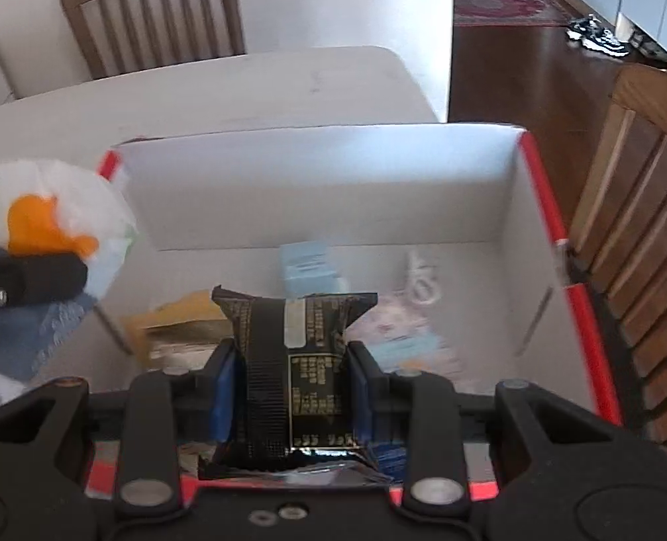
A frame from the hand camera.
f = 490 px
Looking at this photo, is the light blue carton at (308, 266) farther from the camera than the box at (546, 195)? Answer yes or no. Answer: Yes
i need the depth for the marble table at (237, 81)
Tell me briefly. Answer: The marble table at (237, 81) sits about 0.553 m away.
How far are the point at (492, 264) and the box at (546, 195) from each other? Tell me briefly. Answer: 0.108 m or so.
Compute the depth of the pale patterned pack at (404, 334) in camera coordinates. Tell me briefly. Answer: 0.278 m.
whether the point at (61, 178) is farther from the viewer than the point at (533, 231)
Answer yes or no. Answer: No
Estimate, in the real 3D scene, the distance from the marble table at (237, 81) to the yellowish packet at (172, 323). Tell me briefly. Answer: Just about 0.371 m.
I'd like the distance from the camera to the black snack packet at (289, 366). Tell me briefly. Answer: Its depth is about 0.126 m.
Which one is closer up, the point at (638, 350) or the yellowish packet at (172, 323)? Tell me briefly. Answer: The yellowish packet at (172, 323), it seems.
